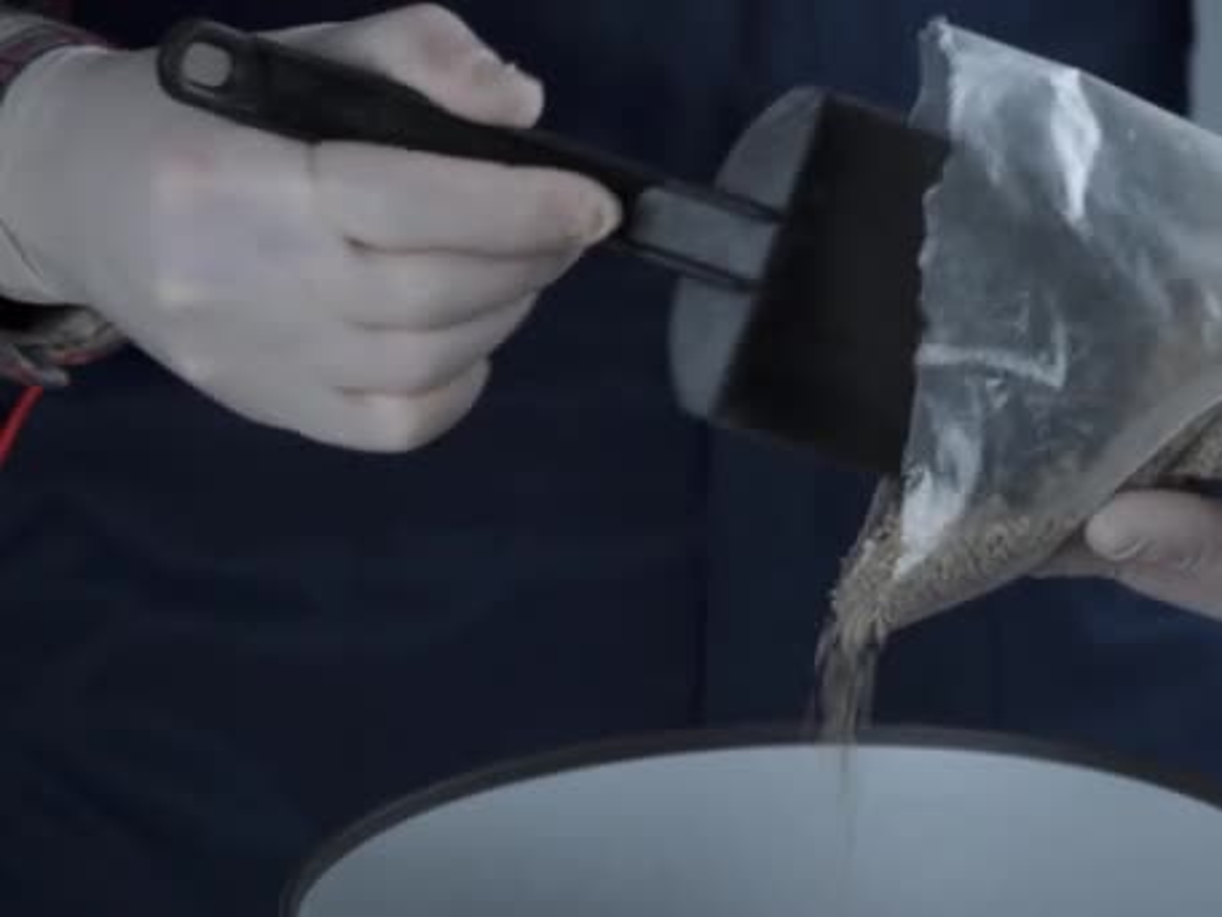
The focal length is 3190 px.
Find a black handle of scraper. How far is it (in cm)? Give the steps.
Position in the image: (400, 121)
Edges: (159, 52), (775, 218)
Apparent size = √((775 - 159)² + (218 - 52)²) = 638 px
Physical size ≈ 18.9 cm
Distance from the camera = focal length × physical size / apparent size = 3190 × 18.9 / 638 = 94.5 cm
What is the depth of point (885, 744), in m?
0.970
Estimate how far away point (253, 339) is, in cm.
107.0
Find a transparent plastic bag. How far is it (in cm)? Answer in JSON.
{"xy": [1185, 344], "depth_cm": 89.9}
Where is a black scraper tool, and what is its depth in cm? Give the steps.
Position in the image: (732, 245)
Edges: (170, 36), (920, 325)
Apparent size = √((920 - 170)² + (325 - 36)²) = 804 px
Physical size ≈ 23.6 cm
Distance from the camera = focal length × physical size / apparent size = 3190 × 23.6 / 804 = 93.6 cm
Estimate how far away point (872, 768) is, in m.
0.977
